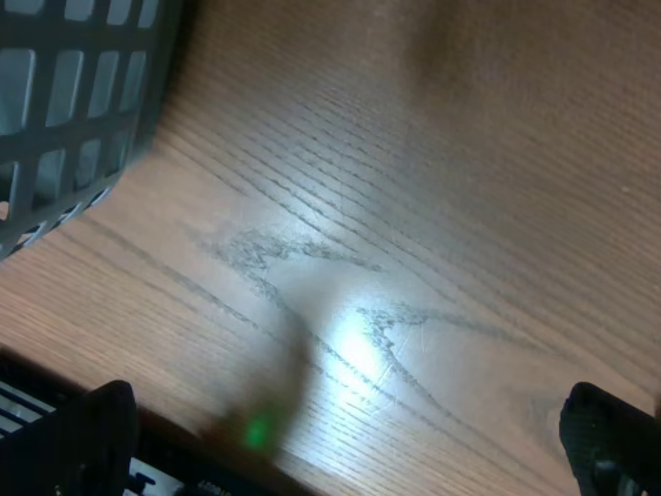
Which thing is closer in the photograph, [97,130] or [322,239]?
[97,130]

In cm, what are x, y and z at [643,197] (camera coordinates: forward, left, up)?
(21.8, -15.8, 2.5)

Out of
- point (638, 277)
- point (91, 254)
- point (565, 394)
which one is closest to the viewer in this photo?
point (638, 277)

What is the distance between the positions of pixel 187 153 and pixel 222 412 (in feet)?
0.604

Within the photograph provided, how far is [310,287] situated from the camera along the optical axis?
0.897 feet

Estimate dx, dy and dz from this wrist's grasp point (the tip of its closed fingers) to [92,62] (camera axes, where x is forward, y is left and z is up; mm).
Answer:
(66, 87, 100)

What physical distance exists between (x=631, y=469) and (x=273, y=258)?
21.9 centimetres

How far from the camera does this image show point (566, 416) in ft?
0.302

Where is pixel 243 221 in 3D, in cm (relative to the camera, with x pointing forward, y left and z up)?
(26.7, 5.1, 1.6)

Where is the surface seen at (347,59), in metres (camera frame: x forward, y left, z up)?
(0.224, -0.009, 0.094)

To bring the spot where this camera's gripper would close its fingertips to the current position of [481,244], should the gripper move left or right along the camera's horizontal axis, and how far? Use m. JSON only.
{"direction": "right", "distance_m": 0.080}

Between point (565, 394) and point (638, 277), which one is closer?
point (638, 277)

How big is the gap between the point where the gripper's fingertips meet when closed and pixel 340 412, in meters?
0.222

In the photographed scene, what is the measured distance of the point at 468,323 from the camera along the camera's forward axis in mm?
261

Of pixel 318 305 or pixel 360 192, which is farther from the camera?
pixel 318 305

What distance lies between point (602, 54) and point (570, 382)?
0.181 metres

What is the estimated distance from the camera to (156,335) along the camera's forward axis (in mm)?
311

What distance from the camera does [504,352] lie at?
0.263 m

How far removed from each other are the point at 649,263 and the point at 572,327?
0.052 metres

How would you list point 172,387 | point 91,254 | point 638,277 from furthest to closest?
point 172,387 → point 91,254 → point 638,277

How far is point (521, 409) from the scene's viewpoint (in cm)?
27.4

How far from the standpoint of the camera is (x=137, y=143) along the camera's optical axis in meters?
0.238

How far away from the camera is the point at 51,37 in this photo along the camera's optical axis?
5.40 inches

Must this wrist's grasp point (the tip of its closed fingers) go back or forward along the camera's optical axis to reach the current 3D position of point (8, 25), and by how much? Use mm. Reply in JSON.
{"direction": "forward", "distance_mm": 25}

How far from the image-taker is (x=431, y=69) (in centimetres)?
21.8

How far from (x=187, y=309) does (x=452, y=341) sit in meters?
0.170

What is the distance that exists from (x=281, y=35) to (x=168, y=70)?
0.066 m
